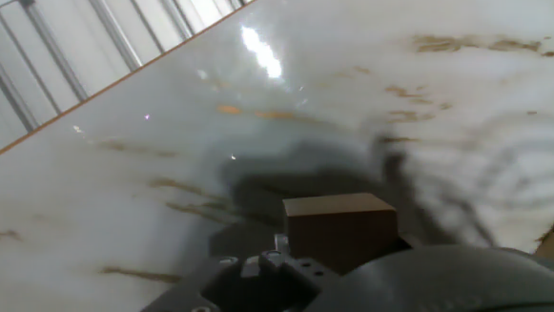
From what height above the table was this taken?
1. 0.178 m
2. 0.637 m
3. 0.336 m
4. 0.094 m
3
